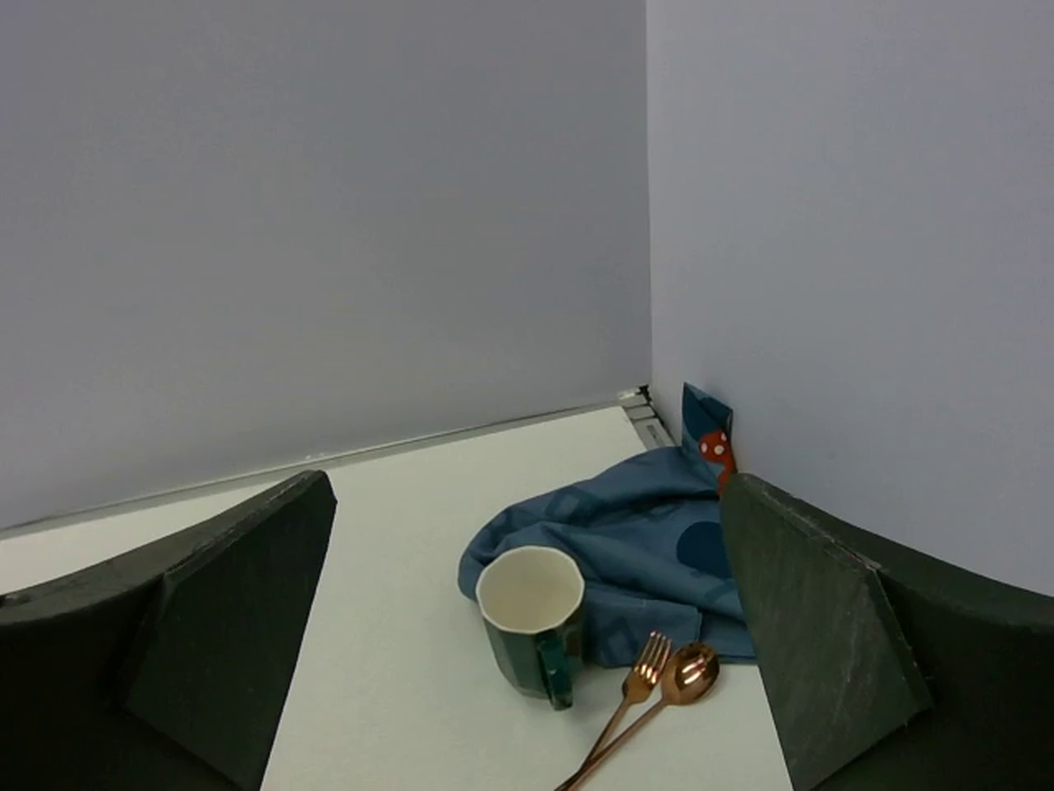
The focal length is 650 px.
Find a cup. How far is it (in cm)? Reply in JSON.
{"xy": [532, 589], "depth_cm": 52.0}
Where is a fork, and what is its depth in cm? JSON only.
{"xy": [646, 671], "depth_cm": 53.6}
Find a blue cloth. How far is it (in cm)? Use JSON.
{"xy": [638, 526], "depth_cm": 66.9}
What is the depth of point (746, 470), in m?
0.669
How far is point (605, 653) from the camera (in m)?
0.553
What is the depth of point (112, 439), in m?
0.793
